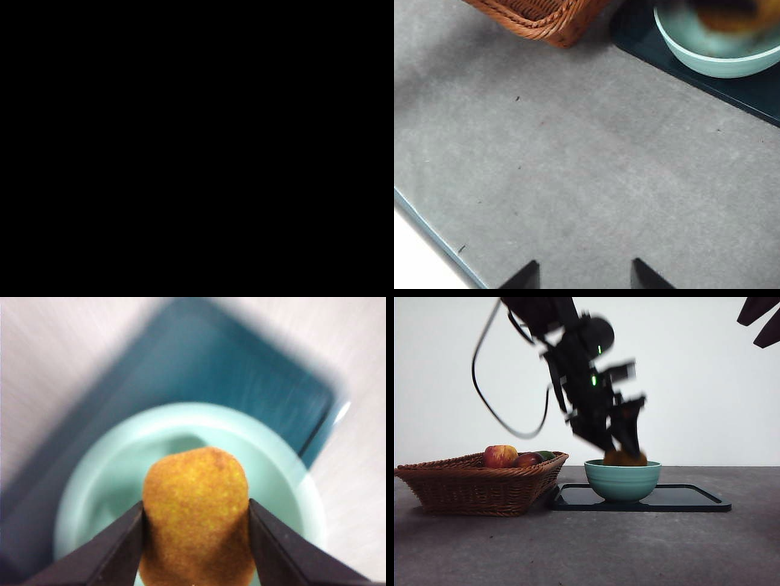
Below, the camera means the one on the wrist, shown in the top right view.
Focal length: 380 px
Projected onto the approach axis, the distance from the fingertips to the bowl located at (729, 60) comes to 17.5cm.
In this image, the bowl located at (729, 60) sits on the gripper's right.
